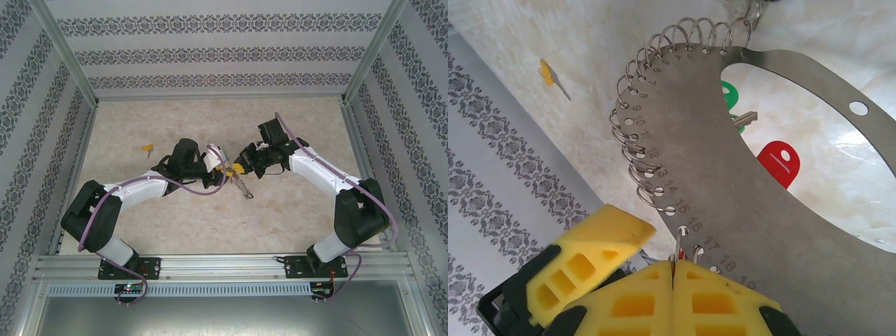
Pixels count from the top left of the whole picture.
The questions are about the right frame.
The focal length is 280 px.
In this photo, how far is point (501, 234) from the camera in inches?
24.63

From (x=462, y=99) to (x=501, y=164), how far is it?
0.548 feet

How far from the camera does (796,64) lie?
0.528 feet

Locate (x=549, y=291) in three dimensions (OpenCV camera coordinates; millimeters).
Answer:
(-53, 52, 118)

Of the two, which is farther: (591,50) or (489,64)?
(489,64)

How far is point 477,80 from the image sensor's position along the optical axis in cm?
64.3

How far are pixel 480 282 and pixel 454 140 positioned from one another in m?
0.321

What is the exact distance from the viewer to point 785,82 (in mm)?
176

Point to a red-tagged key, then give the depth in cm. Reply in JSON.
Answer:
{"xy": [780, 162], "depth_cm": 21.6}

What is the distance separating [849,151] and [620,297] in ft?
0.565

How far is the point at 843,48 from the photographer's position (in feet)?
0.468

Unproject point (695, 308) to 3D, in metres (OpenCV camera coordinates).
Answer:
(0.006, 0.035, 0.070)

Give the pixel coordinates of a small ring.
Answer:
(633, 147)

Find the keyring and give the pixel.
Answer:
(729, 181)

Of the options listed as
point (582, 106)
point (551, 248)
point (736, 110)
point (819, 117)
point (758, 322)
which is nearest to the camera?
point (758, 322)

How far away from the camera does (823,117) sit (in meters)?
0.174

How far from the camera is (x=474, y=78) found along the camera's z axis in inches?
25.22

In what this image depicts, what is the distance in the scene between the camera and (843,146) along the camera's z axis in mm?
176

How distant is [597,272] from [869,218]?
194 millimetres

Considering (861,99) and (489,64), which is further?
(489,64)

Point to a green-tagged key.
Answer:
(729, 94)
